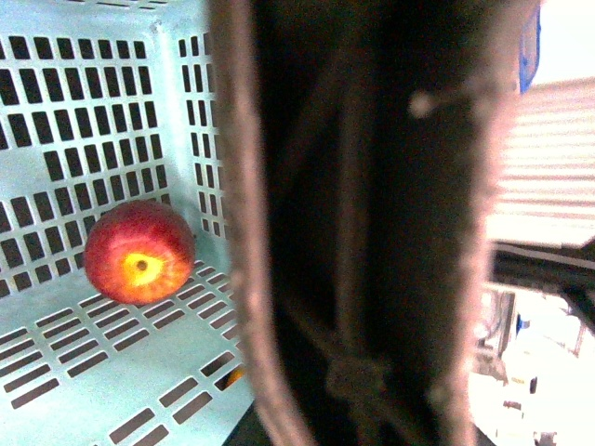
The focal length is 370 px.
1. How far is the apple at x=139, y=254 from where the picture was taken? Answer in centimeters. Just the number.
23.0
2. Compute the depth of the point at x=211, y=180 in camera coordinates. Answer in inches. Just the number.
12.0
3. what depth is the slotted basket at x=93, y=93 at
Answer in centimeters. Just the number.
26.0
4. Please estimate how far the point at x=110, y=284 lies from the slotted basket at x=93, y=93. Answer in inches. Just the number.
5.4
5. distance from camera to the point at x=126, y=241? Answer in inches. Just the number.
8.9
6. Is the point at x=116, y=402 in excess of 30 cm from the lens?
No.
